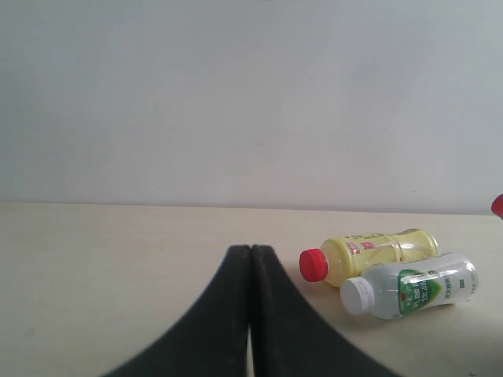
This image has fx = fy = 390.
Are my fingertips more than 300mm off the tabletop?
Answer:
No
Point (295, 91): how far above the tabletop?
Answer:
It's 220mm up.
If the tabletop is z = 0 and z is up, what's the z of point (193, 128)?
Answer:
Its height is 143mm.
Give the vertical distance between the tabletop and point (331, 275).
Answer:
Its height is 24mm.
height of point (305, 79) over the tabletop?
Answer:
It's 241mm up.
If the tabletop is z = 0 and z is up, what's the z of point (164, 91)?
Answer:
It's 204mm up.
